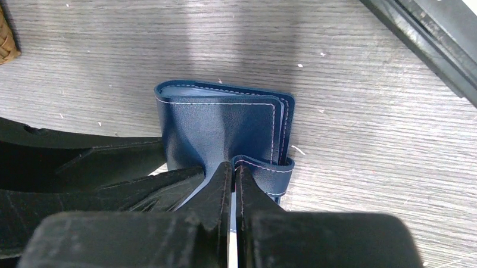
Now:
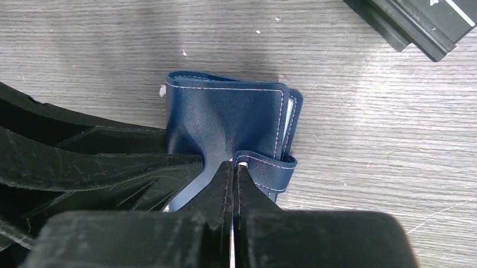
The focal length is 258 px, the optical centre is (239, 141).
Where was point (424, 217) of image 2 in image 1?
[461, 255]
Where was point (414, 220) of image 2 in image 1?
[448, 256]
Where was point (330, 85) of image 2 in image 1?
[373, 124]
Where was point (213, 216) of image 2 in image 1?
on the gripper
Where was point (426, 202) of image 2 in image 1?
[466, 242]
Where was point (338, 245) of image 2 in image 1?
on the gripper
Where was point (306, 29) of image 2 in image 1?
[353, 66]
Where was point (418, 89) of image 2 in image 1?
[476, 135]
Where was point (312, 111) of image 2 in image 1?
[350, 147]
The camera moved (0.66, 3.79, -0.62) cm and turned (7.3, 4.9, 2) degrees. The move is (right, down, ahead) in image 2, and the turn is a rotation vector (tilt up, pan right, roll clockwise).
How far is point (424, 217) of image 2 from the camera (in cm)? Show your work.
In image 1: (461, 255)
Lens distortion: small
Corrected for the turn = (461, 255) rotated by (-7.3, -4.9, -2) degrees = (442, 280)
Parallax in y = 280 - 217 = 63 px
Pixels from centre = 280 - 141 = 139 px
Depth = (focal length * move down - pixels from centre * move ahead) / parallax = (258 * 3.79 - 139 * (-0.62)) / 63 = (977.82 - (-86.18)) / 63 = 1064 / 63 = 16.9 cm
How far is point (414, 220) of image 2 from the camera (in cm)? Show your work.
In image 1: (448, 256)
Lens distortion: small
Corrected for the turn = (448, 256) rotated by (-7.3, -4.9, -2) degrees = (430, 282)
Parallax in y = 282 - 220 = 62 px
Pixels from centre = 282 - 141 = 141 px
Depth = (focal length * move down - pixels from centre * move ahead) / parallax = (258 * 3.79 - 141 * (-0.62)) / 62 = (977.82 - (-87.42)) / 62 = 1065.24 / 62 = 17.2 cm
